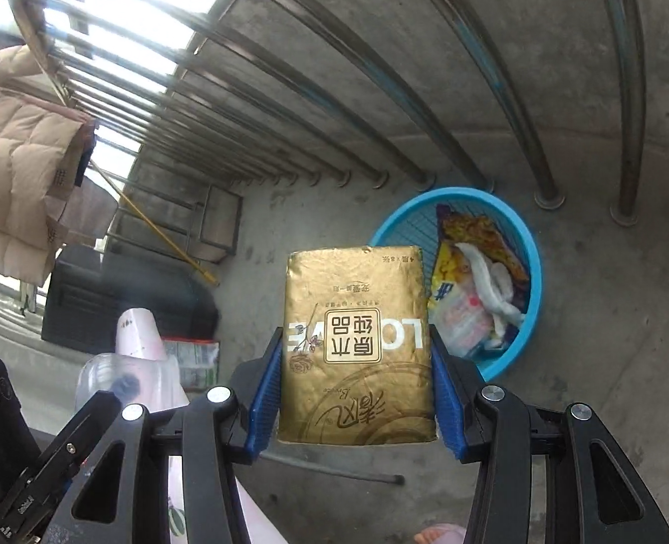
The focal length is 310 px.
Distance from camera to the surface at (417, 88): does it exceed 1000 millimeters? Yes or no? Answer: No
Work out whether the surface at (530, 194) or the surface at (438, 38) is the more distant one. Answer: The surface at (530, 194)
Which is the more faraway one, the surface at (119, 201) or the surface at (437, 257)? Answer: The surface at (119, 201)
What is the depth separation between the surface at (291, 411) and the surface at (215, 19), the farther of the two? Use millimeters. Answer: 204 millimeters
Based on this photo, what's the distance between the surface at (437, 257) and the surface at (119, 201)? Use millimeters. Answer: 1467 millimeters
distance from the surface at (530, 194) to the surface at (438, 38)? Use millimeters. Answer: 319 millimeters
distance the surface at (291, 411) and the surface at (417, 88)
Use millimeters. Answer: 609 millimeters
